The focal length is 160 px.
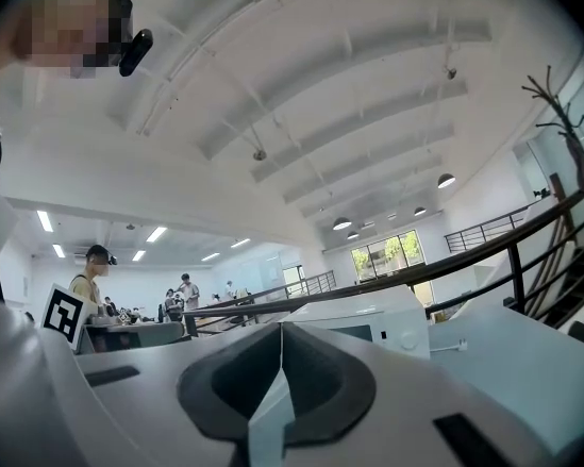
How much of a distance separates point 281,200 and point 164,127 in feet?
11.255

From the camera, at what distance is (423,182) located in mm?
4639

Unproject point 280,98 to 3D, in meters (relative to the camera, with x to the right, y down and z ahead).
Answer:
(-0.145, -1.985, 2.003)

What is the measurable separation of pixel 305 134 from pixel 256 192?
1719 millimetres

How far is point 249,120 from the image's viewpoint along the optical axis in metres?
2.188

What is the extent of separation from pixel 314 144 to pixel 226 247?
13.323ft

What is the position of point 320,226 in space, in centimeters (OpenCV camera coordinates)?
(111.7, -29.4, 624.7)

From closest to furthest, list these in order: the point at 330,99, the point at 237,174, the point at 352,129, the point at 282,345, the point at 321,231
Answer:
1. the point at 282,345
2. the point at 330,99
3. the point at 352,129
4. the point at 237,174
5. the point at 321,231

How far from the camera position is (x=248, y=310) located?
42.49 inches

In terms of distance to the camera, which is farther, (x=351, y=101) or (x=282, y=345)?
(x=351, y=101)

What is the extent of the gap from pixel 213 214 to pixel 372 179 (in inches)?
179.00

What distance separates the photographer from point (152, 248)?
155.44 inches

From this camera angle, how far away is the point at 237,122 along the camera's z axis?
2276 millimetres

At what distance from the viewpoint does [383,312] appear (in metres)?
0.354

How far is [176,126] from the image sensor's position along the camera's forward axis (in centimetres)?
185.4

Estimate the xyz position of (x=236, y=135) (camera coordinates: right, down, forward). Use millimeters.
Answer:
(-862, -1581, 2306)

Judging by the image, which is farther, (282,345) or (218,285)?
(218,285)

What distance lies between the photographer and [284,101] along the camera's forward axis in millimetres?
2002

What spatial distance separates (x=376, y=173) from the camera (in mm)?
4413

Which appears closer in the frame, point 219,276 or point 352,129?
point 352,129

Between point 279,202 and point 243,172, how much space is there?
1.437m

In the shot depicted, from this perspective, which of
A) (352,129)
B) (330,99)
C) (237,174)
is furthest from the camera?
(237,174)

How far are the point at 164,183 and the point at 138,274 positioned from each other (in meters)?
4.072
